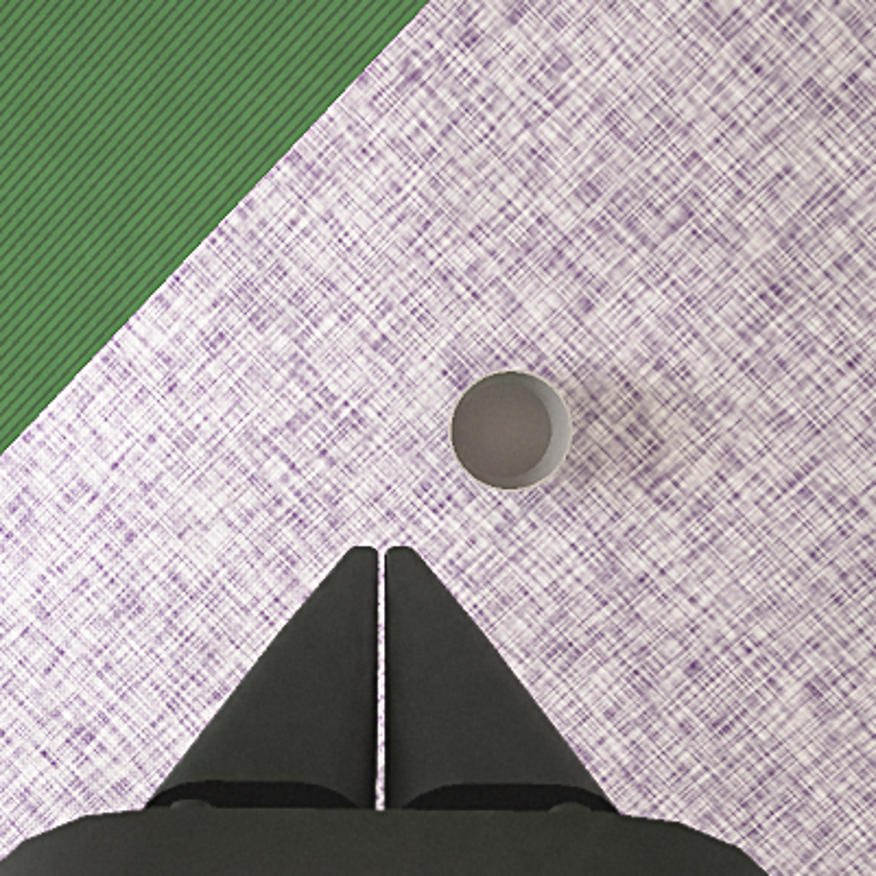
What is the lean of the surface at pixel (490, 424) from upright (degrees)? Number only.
90
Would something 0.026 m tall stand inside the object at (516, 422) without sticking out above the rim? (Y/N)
Y
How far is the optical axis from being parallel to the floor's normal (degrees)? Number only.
1
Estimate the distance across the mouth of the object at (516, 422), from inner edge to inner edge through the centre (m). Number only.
0.052
